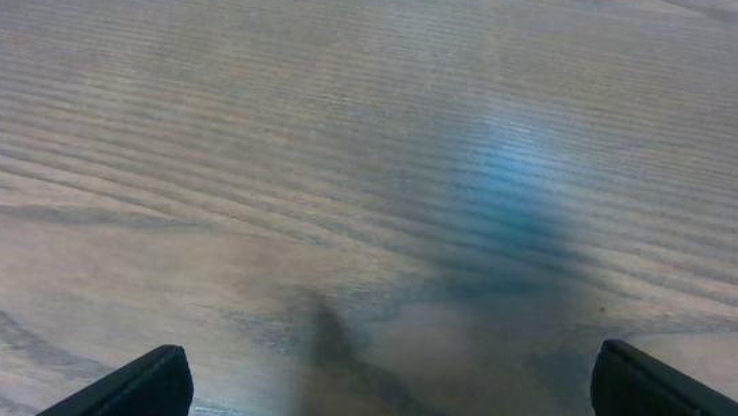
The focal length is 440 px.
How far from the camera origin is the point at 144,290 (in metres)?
0.18

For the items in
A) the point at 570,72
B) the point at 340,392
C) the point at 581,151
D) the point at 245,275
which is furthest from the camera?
the point at 570,72

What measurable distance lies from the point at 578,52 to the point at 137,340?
256 mm

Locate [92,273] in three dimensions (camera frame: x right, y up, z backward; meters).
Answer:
(-0.115, -0.027, -0.186)

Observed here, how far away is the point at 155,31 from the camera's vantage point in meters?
0.25

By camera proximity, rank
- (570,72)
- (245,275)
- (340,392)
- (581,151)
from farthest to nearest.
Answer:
1. (570,72)
2. (581,151)
3. (245,275)
4. (340,392)

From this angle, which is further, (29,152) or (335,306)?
(29,152)

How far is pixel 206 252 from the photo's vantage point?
18.9 cm

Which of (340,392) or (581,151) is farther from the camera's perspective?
(581,151)

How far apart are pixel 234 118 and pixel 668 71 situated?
0.23m

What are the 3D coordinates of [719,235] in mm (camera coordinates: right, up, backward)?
(155, -12, -187)

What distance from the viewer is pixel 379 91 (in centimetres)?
22.7

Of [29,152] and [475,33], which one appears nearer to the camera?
[29,152]

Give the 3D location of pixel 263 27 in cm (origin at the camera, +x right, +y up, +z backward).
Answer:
(-5.9, 10.1, -24.9)

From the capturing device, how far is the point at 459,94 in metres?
0.23

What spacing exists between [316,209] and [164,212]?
0.222 feet

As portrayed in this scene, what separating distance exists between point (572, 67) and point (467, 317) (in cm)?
15.0

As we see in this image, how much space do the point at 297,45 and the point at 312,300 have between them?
142 millimetres

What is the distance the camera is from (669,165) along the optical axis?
204 mm

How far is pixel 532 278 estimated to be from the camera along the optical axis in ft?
0.59

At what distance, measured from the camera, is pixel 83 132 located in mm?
218

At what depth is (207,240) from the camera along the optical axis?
19.2 centimetres

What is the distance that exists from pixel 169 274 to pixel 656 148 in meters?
0.23
